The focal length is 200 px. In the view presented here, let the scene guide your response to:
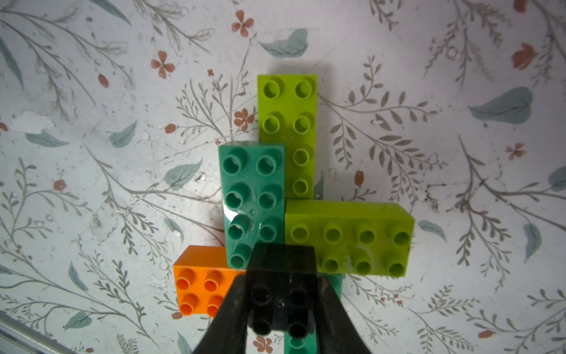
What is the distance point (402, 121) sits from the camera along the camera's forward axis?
0.12 m

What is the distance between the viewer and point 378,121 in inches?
4.89

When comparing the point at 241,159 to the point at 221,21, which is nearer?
the point at 241,159

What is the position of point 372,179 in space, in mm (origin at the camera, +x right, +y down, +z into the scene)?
(60, 1, 134)

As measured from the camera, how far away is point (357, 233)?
98 millimetres

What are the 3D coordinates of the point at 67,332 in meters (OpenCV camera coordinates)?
(-0.203, 0.137, 0.190)

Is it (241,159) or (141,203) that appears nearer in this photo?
(241,159)

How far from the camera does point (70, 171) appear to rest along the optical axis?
0.483 ft

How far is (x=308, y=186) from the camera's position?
113mm

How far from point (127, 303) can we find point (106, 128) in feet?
0.46

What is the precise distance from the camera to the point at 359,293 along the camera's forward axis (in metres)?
0.16

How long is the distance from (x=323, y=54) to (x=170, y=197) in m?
0.14

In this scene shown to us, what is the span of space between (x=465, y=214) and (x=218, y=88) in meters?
0.18

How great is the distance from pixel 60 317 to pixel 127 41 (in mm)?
236

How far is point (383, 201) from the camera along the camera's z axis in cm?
13.7

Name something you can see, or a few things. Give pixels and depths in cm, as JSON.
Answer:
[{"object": "black lego brick", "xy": [281, 308], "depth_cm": 8.8}]

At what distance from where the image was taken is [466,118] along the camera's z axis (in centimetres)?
12.1

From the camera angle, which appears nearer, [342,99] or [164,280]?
[342,99]
